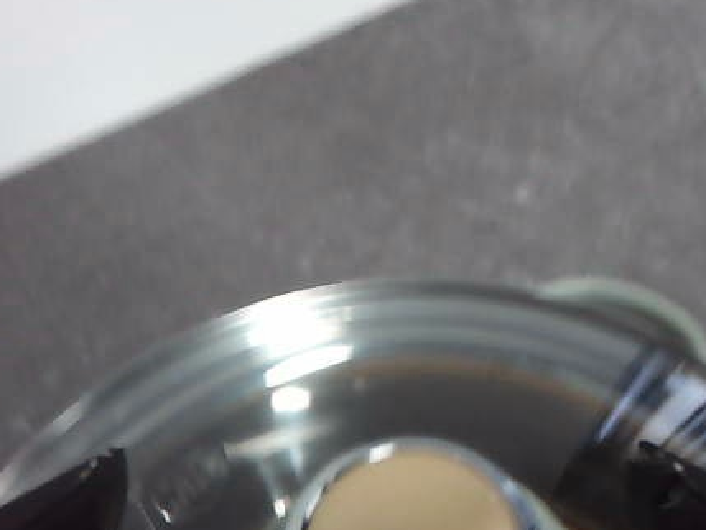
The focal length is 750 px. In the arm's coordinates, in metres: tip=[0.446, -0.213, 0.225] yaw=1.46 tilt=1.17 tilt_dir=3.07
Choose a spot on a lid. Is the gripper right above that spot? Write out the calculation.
Lid: at (239, 409)
Going straight down, the gripper lands at: (386, 508)
Gap right in the image ≈ -0.049 m
Gap up in the image ≈ 0.068 m
Image right, in the arm's axes = (cos(yaw), sin(yaw)) = (cos(1.46), sin(1.46)) = (0.111, 0.994)
Image up, in the arm's axes = (-sin(yaw), cos(yaw)) = (-0.994, 0.111)
Move = gap right × image right + gap up × image up = -0.049 × (0.111, 0.994) + 0.068 × (-0.994, 0.111) = (-0.073, -0.041) m
New position = tip + move = (0.446, -0.213) + (-0.073, -0.041) = (0.373, -0.254) m
Length of the move = √((-0.073)² + (-0.041)²) = 0.084 m
Lined up (within 0.02 m)? 0.084 ≥ 0.02, so no
